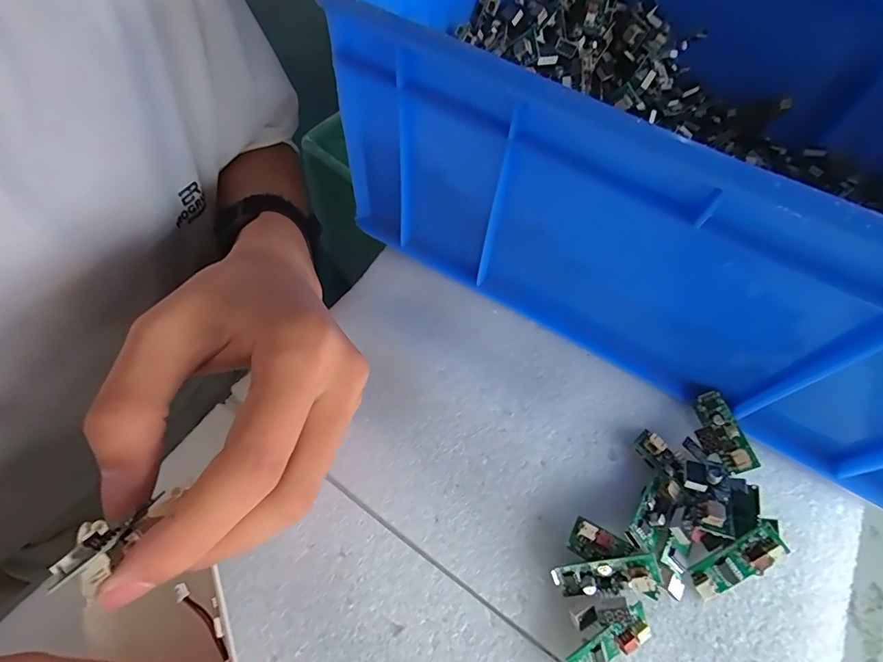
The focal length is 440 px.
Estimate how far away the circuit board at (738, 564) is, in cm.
18.2
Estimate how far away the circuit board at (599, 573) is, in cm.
17.4
